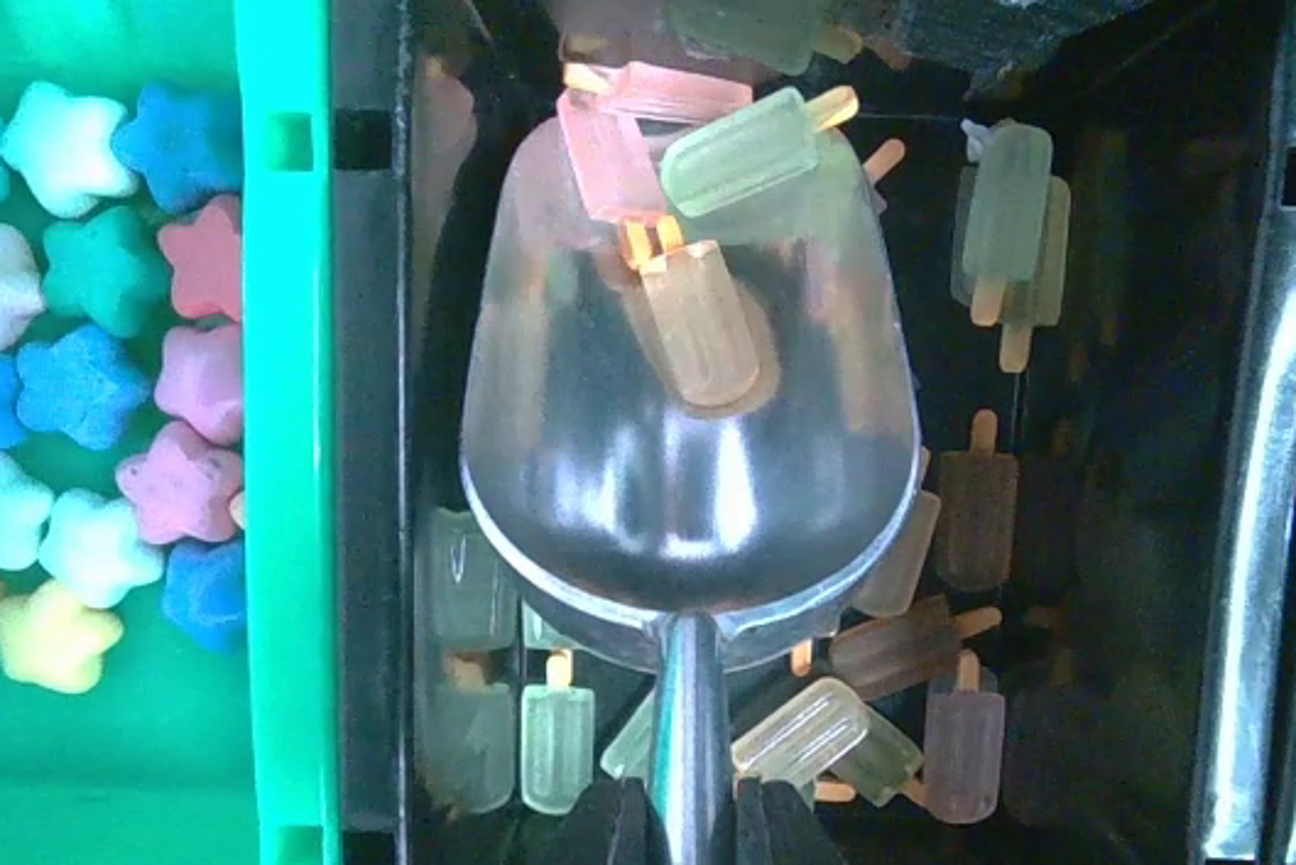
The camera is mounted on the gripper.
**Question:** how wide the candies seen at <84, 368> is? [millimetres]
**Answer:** 23

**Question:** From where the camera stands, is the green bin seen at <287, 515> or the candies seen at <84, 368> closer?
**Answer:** green bin

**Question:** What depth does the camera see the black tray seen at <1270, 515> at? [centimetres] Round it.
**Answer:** 12

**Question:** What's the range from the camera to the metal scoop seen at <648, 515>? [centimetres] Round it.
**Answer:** 12

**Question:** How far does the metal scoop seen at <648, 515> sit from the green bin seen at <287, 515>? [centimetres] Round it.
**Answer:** 4

